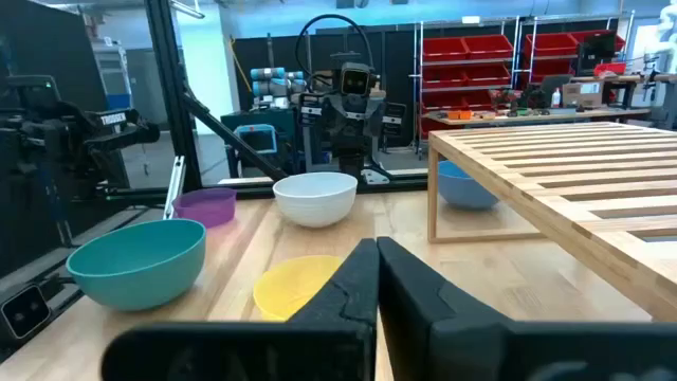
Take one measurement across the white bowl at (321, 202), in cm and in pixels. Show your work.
Actual size ≈ 12.9 cm
Edges: (276, 200), (353, 200)
Apparent size = 353 − 276 = 77 px
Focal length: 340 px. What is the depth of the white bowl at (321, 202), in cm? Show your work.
Depth = focal length × actual size ÷ apparent size = 340 × 12.9 ÷ 77 = 57.0 cm
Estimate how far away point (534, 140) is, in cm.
38.5
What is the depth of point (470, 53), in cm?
416.8
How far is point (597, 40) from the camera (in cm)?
385.1
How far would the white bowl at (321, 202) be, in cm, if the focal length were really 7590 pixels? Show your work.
Depth = focal length × actual size ÷ apparent size = 7590 × 12.9 ÷ 77 = 1271.6 cm
